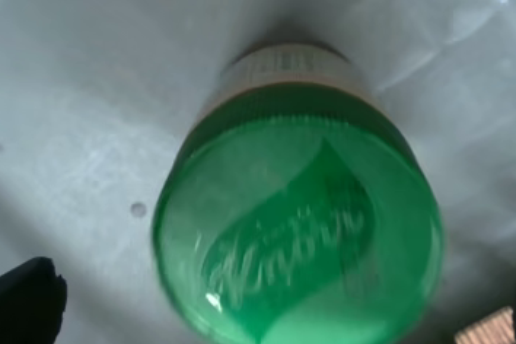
### fingers -> the green-capped bottle: lateral, vertical, depth in cm? Answer in JSON. Use signs: + is right and up and forward.
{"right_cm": 0.7, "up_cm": 0.9, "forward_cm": 0.8}

